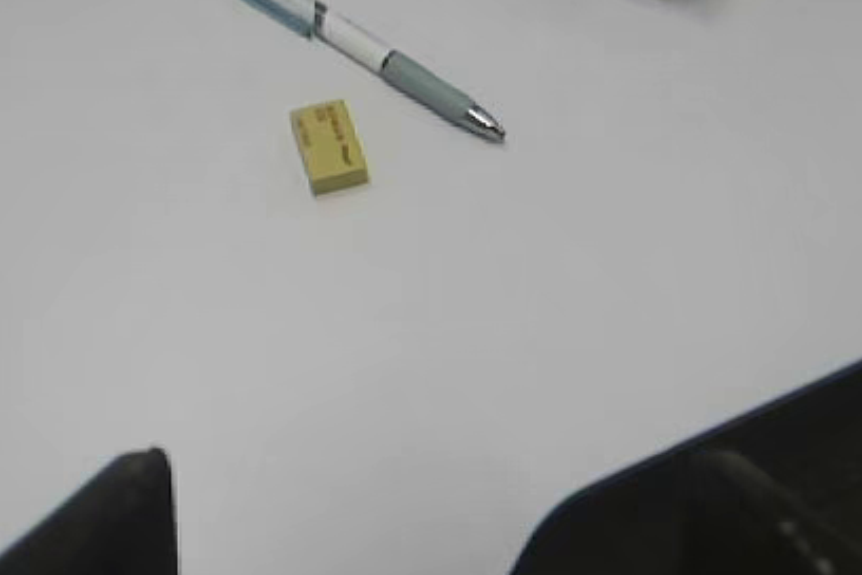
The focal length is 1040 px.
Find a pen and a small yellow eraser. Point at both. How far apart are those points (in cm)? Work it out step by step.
Pen: at (296, 9), depth ≈ 41.4 cm
Small yellow eraser: at (324, 127), depth ≈ 38.3 cm
Difference across the image ≈ 5.2 cm
Depth difference = 41.4 − 38.3 = 3.1 cm
Distance = √(difference across the image² + depth difference²) = √(5.2² + 3.1²) = 6.1 cm
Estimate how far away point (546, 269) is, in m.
0.371
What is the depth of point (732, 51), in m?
0.421
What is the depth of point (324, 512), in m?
0.329
